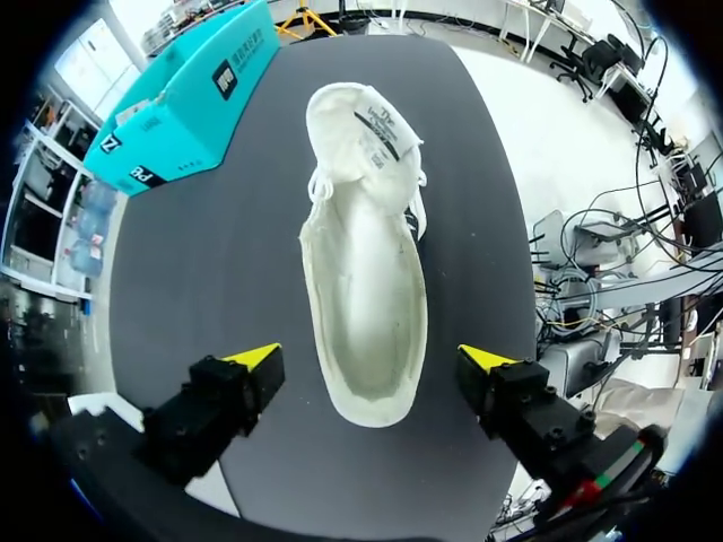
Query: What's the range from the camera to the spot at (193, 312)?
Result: approximately 0.239 metres
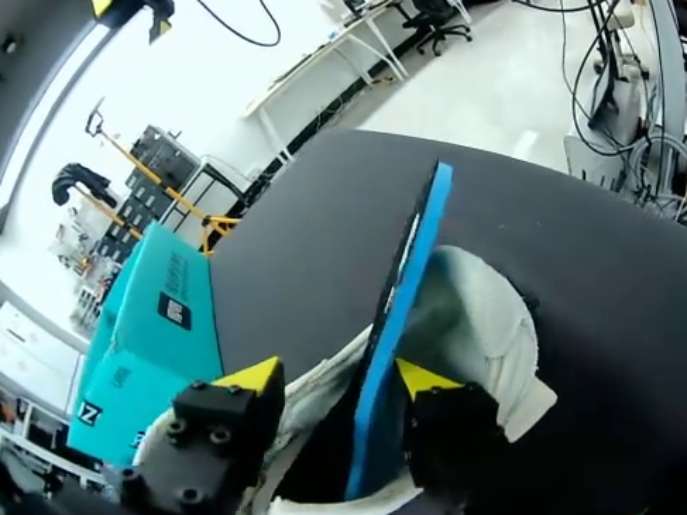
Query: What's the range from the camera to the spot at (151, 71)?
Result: approximately 1.961 metres
